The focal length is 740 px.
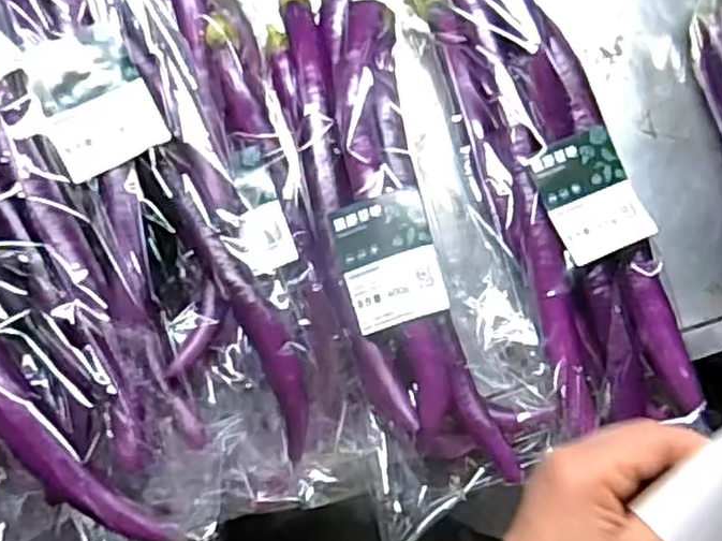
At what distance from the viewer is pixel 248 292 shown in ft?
1.391

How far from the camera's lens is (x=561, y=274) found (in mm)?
471

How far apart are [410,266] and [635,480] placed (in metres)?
0.196

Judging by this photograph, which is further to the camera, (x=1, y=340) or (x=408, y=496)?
(x=408, y=496)

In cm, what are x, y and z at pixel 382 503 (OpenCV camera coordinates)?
(1.4, 14.9, 46.7)

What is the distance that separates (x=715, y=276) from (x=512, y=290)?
15.7cm

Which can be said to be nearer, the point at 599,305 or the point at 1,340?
the point at 1,340

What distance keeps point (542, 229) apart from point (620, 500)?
0.708 feet

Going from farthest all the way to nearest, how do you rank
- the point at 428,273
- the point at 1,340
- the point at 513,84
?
the point at 513,84
the point at 428,273
the point at 1,340

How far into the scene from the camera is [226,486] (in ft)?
1.432

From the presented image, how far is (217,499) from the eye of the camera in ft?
1.408

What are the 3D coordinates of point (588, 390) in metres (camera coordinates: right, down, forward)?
(0.144, 0.076, 0.458)

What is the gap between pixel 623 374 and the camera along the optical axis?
1.484ft

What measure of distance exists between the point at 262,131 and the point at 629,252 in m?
0.253

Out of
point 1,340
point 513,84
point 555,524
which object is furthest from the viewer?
point 513,84

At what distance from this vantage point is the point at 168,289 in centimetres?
46.3

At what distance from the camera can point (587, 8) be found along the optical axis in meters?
0.571

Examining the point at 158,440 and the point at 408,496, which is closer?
the point at 158,440

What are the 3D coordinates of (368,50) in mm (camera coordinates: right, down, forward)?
(6, -147, 509)

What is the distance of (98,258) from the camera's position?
417mm

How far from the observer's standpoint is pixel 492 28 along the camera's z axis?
0.507 meters

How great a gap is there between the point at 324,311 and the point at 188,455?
0.119 meters

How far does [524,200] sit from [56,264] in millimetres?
282
